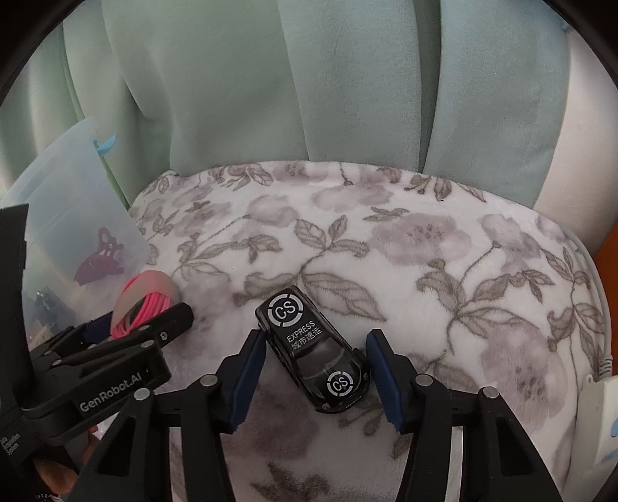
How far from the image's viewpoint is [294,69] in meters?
0.135

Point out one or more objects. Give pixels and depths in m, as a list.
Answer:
- car (314, 345): 0.100 m
- floral blanket (444, 247): 0.145 m

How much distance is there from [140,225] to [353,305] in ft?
1.019

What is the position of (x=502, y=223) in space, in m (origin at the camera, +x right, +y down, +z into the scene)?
(0.159, -0.040, 0.148)

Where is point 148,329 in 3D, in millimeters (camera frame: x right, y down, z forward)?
(-87, 31, 102)

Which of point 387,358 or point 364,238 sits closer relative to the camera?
point 387,358

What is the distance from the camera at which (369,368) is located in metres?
0.097

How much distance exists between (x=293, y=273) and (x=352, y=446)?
0.358 ft

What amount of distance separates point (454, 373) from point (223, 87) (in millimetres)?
295

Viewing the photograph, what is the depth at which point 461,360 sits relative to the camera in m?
0.098

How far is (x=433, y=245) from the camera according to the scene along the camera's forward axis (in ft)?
0.486

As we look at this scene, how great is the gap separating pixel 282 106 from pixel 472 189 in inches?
7.60

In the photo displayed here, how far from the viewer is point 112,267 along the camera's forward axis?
6.59 inches

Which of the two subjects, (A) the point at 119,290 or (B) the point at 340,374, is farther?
(A) the point at 119,290

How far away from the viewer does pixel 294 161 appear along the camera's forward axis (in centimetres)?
23.0

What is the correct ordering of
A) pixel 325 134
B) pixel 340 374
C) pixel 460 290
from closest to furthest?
pixel 340 374 → pixel 460 290 → pixel 325 134

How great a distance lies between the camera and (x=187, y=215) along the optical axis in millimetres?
243

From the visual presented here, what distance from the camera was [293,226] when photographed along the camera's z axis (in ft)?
0.610
